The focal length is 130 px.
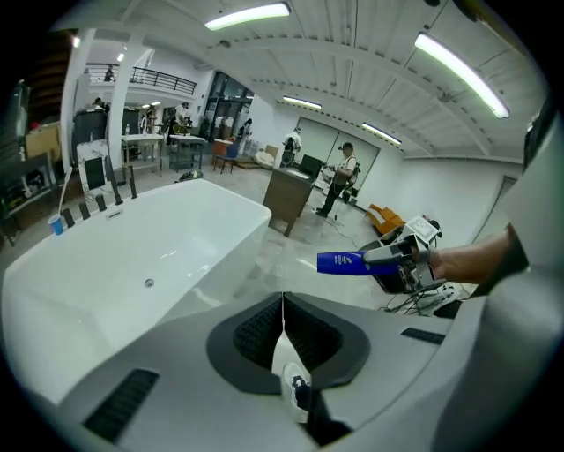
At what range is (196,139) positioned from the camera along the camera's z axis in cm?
232.0

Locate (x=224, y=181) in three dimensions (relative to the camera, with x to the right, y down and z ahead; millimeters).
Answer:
(-1208, -1008, 2686)

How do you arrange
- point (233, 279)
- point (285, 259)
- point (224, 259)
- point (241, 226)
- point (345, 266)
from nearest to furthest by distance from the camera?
point (345, 266)
point (224, 259)
point (233, 279)
point (241, 226)
point (285, 259)

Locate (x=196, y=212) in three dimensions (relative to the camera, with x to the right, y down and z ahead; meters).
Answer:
(-0.693, -0.128, 0.994)

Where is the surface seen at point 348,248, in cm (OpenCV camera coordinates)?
(110.1, 33.3, 199.1)

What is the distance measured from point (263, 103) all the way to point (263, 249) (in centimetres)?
544.1

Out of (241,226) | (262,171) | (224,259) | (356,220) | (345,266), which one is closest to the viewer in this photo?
(345,266)

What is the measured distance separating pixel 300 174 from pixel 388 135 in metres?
3.258

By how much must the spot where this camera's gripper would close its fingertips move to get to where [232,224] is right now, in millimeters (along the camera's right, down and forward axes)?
(-368, -77, 861)

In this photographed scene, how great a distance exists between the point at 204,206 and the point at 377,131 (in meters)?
4.393

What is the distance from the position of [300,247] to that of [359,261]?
1397mm

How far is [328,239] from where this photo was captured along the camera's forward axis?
6.630 feet

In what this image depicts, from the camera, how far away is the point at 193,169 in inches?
108.47

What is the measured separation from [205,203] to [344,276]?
1614 millimetres

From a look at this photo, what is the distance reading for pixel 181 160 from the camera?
2464 mm

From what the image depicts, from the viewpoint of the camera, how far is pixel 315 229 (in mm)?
2166

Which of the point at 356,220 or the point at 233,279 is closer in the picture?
the point at 233,279

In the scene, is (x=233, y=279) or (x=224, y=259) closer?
(x=224, y=259)

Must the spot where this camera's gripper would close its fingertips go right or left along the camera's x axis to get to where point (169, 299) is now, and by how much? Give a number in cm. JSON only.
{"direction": "left", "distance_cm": 31.3}

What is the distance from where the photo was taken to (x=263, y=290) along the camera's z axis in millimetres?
1003

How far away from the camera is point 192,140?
2.264 meters

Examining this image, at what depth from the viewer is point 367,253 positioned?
23.8 centimetres

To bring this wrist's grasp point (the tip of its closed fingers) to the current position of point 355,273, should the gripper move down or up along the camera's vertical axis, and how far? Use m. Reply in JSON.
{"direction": "down", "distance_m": 0.041}

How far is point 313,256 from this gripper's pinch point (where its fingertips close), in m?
1.524

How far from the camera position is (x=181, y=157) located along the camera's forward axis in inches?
98.61

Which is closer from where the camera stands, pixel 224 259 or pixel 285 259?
pixel 224 259

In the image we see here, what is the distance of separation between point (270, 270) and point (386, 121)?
4227mm
